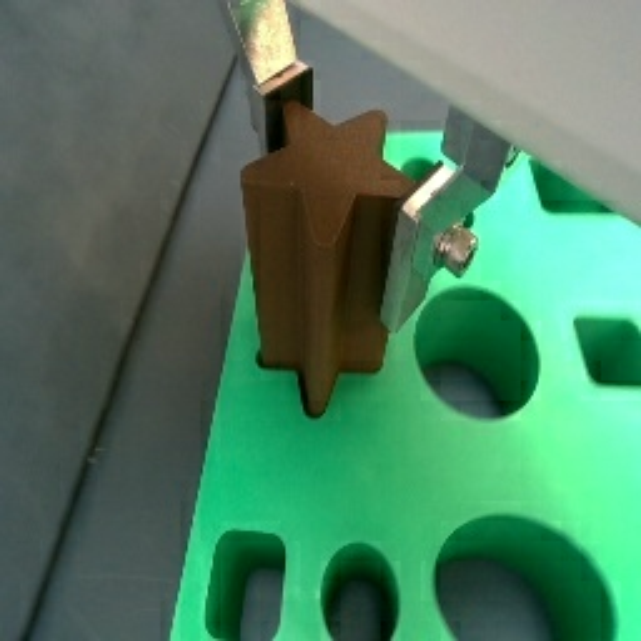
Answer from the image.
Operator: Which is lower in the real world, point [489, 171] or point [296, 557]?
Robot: point [296, 557]
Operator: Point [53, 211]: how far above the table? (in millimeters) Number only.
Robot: 53
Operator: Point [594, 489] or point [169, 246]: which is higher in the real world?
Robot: point [594, 489]
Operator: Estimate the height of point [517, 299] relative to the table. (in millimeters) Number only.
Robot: 57
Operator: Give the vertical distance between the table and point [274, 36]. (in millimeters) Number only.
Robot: 139
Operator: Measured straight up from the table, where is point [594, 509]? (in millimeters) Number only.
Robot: 57
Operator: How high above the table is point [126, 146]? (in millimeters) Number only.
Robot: 39
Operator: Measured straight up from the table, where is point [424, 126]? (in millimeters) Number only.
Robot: 0
